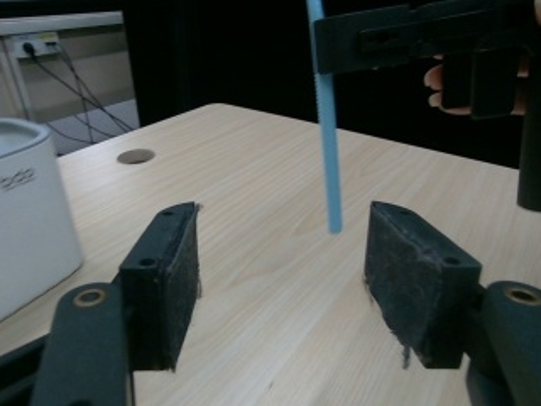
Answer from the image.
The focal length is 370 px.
[INFO] spatial distance the toothbrush handle at column 328, row 127 to point column 281, row 178: 9.9 inches
[INFO] spatial distance point column 251, row 345 to point column 107, row 254: 6.0 inches
[INFO] spatial distance point column 73, row 315 to point column 19, row 308: 9.6 inches
[INFO] spatial distance point column 146, row 288 to point column 251, row 386: 6.5 inches
[INFO] depth to the toothbrush handle at column 328, row 127: 7.0 inches
[INFO] point column 146, row 288 depth estimate: 2.7 inches
[INFO] viewer distance to point column 251, row 345: 9.1 inches
[INFO] farther from camera (point column 281, row 178 vs point column 107, row 254): point column 281, row 178
